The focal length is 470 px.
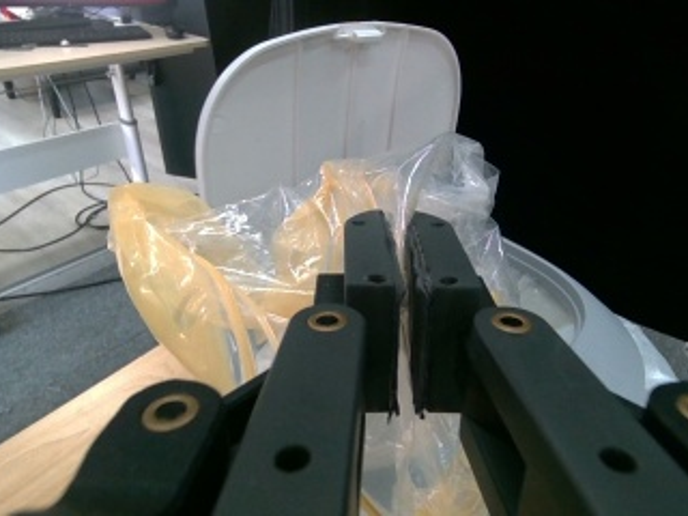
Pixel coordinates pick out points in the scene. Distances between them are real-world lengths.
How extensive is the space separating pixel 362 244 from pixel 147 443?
0.193 feet

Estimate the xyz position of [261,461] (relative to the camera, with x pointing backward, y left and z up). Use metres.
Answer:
(-0.051, 0.009, -0.022)

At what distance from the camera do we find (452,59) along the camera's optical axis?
0.862 feet

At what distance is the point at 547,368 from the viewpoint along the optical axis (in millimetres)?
64

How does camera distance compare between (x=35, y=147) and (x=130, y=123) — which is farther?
(x=130, y=123)

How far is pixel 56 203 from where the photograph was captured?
2.096 meters

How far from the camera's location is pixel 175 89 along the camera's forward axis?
1834mm

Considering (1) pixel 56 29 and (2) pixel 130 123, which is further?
(2) pixel 130 123

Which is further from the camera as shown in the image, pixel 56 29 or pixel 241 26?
pixel 241 26

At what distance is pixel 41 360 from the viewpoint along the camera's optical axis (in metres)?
1.347

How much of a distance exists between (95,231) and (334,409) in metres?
2.107

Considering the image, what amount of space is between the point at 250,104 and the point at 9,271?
1.864 meters

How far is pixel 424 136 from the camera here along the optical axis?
282 mm

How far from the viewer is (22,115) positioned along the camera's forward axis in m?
2.969

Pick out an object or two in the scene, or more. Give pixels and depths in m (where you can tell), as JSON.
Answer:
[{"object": "lid", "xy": [327, 106], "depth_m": 0.226}, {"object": "bag", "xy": [231, 248]}]

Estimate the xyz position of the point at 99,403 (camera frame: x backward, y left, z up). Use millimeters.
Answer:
(-485, 249, -149)

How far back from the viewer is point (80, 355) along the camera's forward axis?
136.7 cm

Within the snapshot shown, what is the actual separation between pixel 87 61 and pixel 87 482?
1567mm
